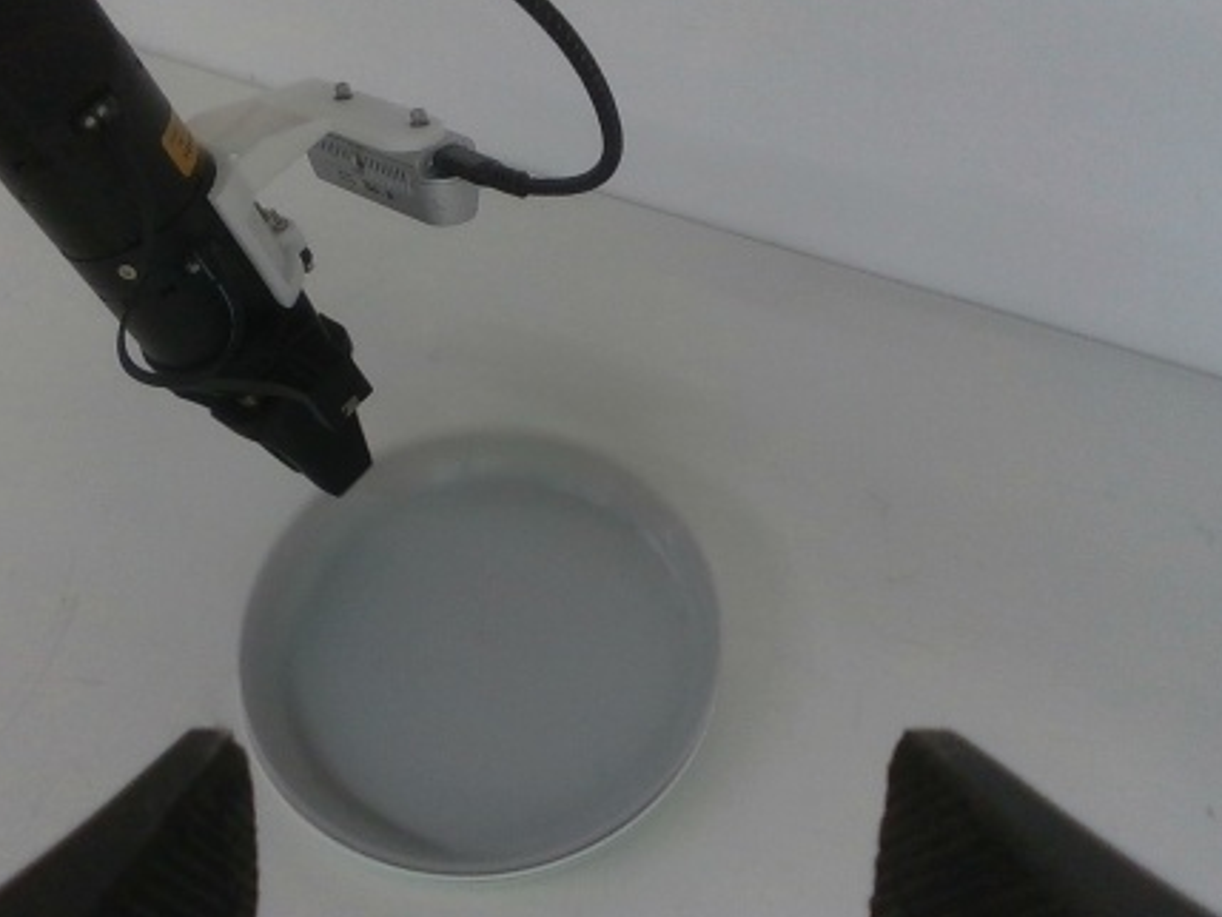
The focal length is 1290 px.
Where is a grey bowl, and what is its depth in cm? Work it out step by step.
Position in the image: (488, 645)
Endpoints: (237, 653), (719, 653)
Size in the image = 719 - 237 = 482 px
True size: about 18.8 cm
Depth = focal length * true size / size in the image = 1290 * 18.8 / 482 = 50.3 cm
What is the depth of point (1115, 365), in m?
0.59
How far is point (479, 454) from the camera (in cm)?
57.0
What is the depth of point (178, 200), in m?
0.40
